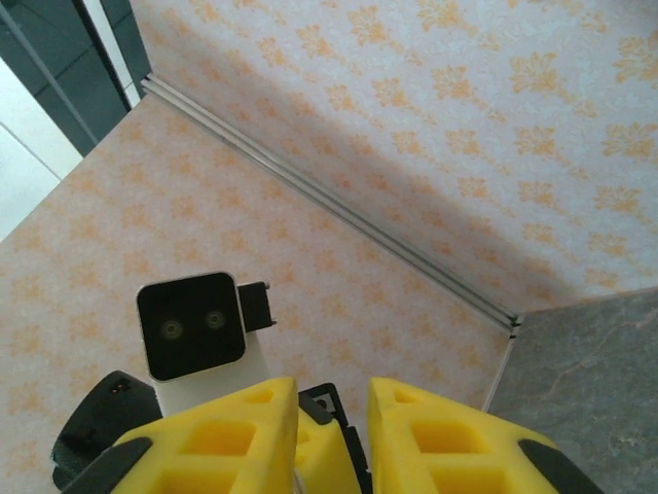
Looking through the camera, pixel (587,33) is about 0.36 m away.
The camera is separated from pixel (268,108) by 0.73 m.
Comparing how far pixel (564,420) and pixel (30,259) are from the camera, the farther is pixel (30,259).
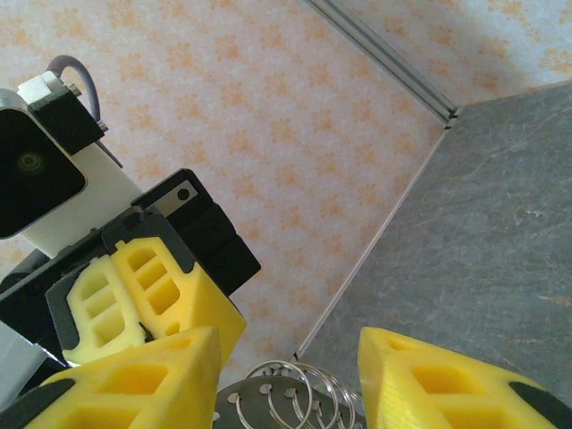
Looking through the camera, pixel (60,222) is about 0.16 m away.
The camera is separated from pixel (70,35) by 0.63 m.
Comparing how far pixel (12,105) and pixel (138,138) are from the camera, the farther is pixel (138,138).
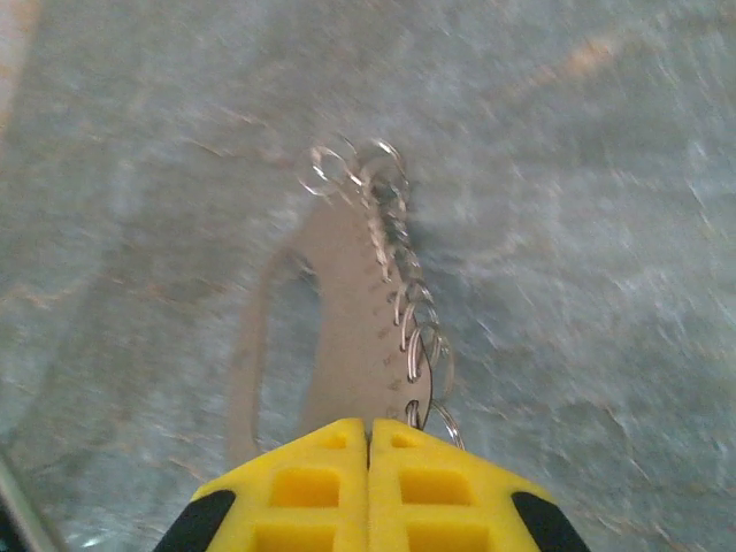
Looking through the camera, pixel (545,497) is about 0.06 m away.
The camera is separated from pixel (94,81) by 0.37 m.
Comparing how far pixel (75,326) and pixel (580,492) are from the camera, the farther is pixel (75,326).
